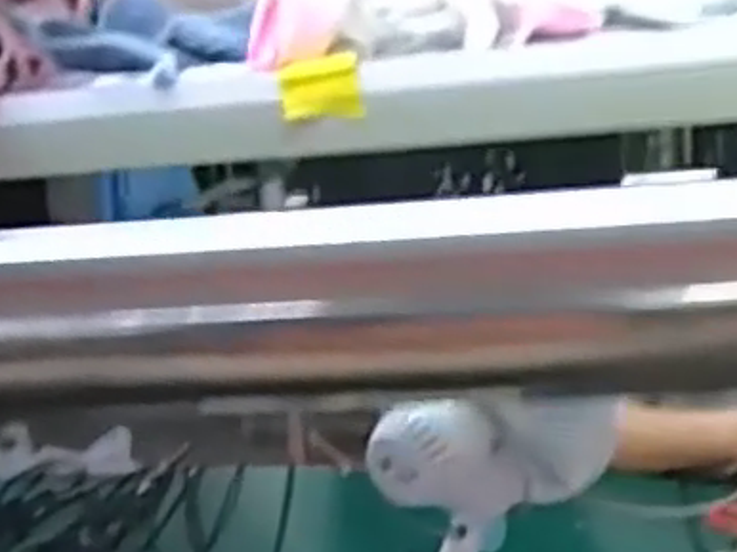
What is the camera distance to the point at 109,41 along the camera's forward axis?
26.73 inches

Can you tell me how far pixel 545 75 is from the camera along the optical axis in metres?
0.654

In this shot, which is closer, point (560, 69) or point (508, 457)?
point (560, 69)

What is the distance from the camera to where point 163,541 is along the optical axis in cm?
120.9

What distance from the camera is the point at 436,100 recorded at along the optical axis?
2.195ft

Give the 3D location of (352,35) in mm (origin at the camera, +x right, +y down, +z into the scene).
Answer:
(-10, -141, 675)

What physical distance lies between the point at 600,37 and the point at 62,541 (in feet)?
2.666

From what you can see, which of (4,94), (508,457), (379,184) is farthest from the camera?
(379,184)

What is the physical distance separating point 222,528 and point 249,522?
0.030 meters

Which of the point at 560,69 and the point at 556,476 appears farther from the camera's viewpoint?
the point at 556,476

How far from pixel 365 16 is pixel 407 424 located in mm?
332

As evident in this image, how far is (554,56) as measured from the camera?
25.59 inches

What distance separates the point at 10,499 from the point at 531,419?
0.669 meters

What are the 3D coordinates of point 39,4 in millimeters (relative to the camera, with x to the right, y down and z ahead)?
(-213, -176, 727)

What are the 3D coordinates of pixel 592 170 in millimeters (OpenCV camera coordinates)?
(345, -162, 1814)

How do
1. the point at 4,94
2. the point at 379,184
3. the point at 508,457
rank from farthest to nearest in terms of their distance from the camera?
the point at 379,184, the point at 508,457, the point at 4,94

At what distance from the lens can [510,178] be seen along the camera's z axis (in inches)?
70.80

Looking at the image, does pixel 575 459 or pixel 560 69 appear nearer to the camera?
pixel 560 69

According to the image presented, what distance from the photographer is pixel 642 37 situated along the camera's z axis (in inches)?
25.84

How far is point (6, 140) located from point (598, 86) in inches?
13.56

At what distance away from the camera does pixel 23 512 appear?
4.104 ft

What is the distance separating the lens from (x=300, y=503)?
6.396ft

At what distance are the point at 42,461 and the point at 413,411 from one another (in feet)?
2.226
